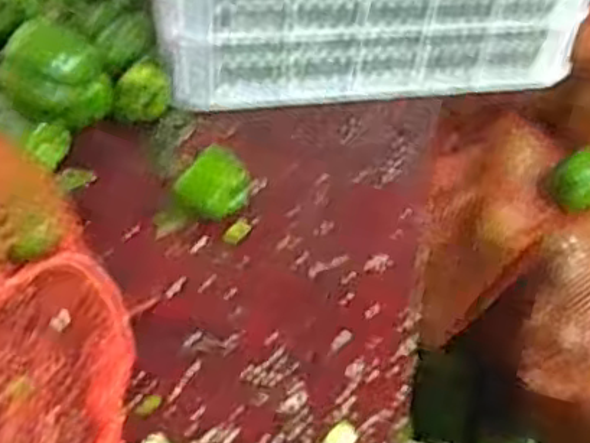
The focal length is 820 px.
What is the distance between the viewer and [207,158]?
805 mm

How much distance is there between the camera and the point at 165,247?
2.625 feet

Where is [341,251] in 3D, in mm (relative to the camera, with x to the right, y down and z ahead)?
(48, 28, 805)

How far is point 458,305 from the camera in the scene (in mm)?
979

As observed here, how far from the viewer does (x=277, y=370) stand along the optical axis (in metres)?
0.712

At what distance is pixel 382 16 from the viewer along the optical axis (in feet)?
2.941

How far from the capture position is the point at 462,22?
91.8 centimetres

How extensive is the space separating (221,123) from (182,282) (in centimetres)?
23.4

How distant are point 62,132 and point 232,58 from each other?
194 millimetres

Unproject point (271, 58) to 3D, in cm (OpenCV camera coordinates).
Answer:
(-2.2, -18.2, 90.8)

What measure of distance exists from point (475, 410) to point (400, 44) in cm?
43.3

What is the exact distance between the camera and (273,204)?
85.0 cm

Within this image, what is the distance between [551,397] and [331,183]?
34.7 centimetres

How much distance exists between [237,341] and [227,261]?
0.298 feet

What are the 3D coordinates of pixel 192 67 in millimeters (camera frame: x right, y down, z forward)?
(-107, -168, 897)

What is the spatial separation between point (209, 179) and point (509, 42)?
40.5cm

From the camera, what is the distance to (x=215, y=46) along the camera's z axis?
2.898 feet

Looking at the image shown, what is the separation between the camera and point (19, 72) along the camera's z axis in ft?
2.541
